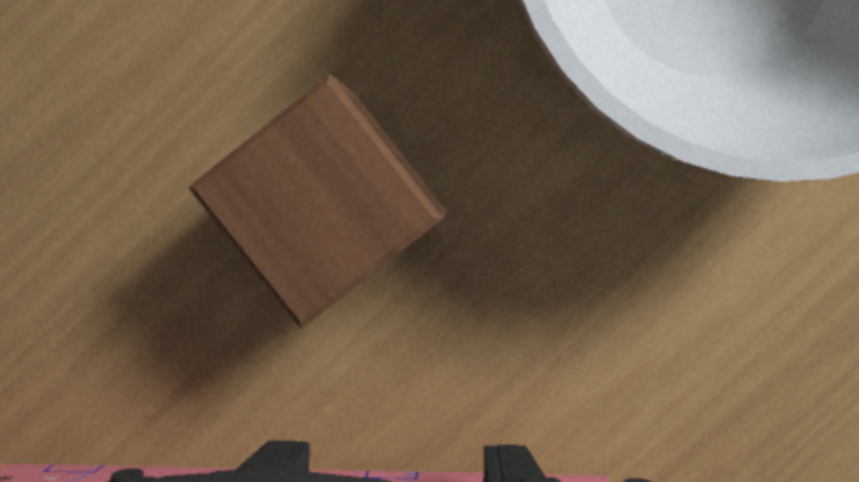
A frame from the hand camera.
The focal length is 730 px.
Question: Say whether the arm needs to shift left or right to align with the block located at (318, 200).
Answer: Left.

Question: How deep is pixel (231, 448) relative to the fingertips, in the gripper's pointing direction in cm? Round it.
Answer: 2 cm.

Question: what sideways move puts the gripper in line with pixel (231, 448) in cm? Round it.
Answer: Left 4 cm.

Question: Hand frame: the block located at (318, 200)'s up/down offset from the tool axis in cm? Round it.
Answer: Up 5 cm.

